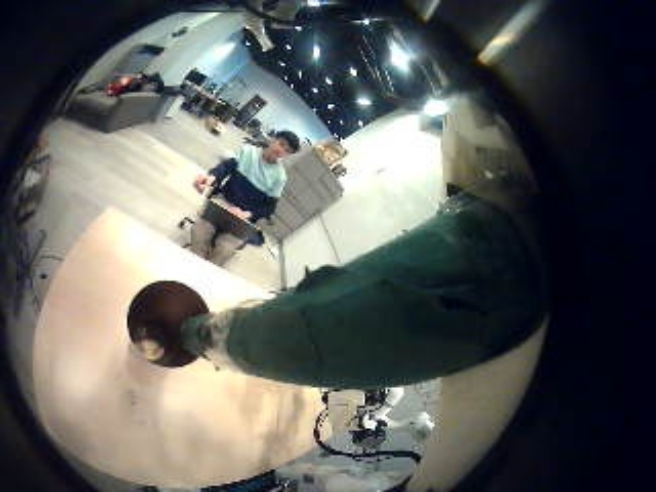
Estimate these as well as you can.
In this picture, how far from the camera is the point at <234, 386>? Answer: ~40.2cm
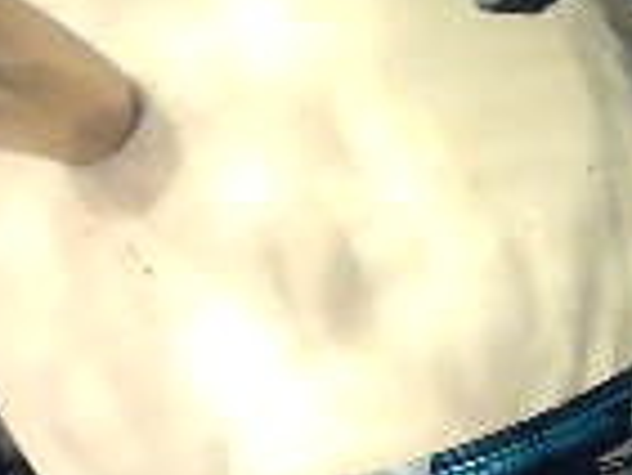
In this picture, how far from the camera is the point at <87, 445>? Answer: ~26.7cm
